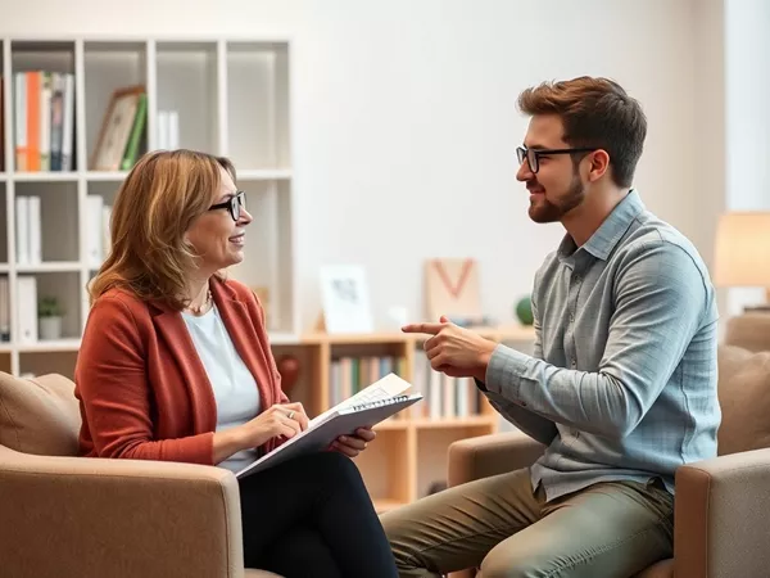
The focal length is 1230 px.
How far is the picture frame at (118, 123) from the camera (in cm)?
446.9
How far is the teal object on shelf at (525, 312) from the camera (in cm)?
478.5
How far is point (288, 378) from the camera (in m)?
4.602
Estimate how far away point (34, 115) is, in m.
4.344
